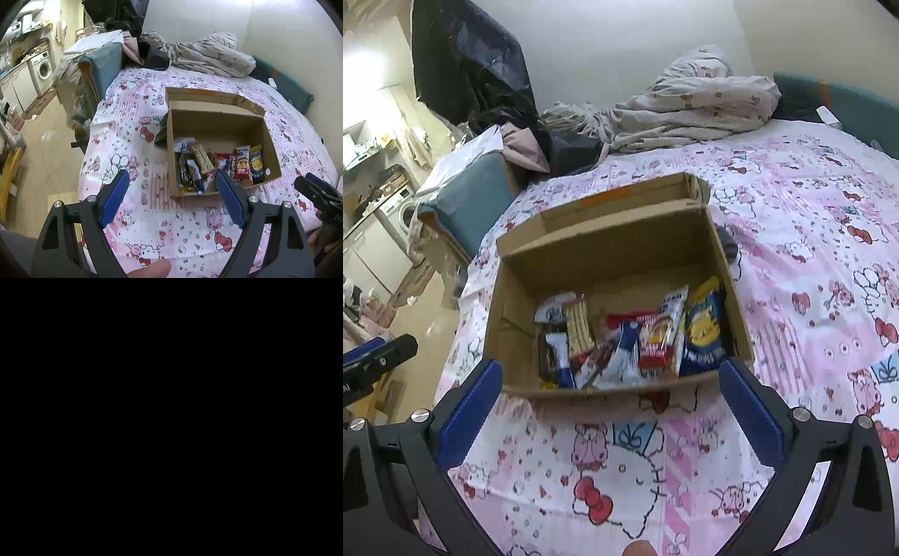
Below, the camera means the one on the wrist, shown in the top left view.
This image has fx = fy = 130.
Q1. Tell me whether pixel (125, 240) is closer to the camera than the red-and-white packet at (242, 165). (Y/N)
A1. Y.

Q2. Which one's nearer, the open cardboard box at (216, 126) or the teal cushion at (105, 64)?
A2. open cardboard box

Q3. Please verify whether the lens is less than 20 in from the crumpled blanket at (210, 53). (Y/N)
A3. N.

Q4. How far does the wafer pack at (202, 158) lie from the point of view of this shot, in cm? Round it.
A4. 33

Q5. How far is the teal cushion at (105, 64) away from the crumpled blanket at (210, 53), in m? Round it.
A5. 0.80

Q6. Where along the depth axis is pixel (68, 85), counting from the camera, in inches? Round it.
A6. 21

